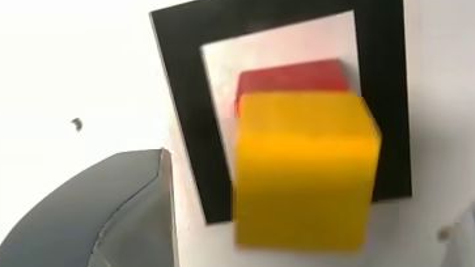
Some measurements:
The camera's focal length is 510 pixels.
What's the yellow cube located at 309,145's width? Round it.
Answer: Maybe 4 centimetres.
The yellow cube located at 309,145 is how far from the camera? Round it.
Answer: Looks like 15 centimetres.
